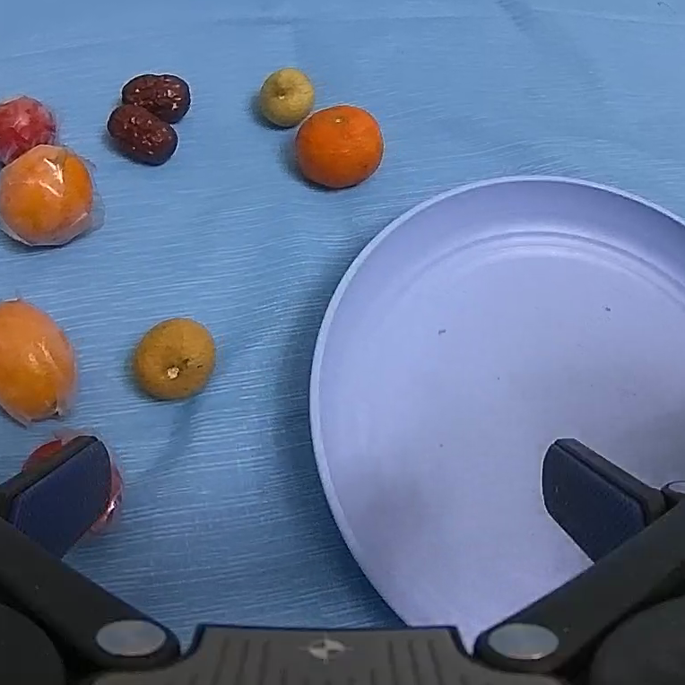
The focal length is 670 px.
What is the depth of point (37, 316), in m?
0.204
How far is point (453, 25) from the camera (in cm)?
35.5
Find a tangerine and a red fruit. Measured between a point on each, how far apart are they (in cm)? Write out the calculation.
Tangerine: pixel (338, 143), depth ≈ 27.0 cm
Red fruit: pixel (24, 122), depth ≈ 25.7 cm
Offset in the image plane ≈ 13.3 cm
Depth offset = 27.0 − 25.7 = 1.3 cm
Total distance = √(offset in the image plane² + depth offset²) = √(13.3² + 1.3²) = 13.4 cm
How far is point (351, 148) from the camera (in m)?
0.270
